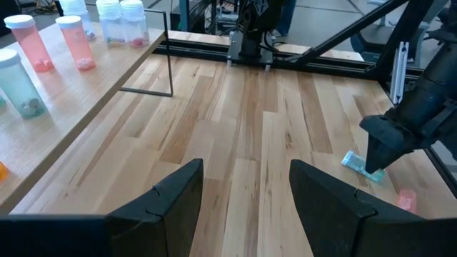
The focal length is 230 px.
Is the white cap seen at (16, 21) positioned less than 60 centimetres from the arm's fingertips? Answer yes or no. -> Yes
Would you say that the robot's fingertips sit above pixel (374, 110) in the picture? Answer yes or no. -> No
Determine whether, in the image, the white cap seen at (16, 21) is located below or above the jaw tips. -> Above
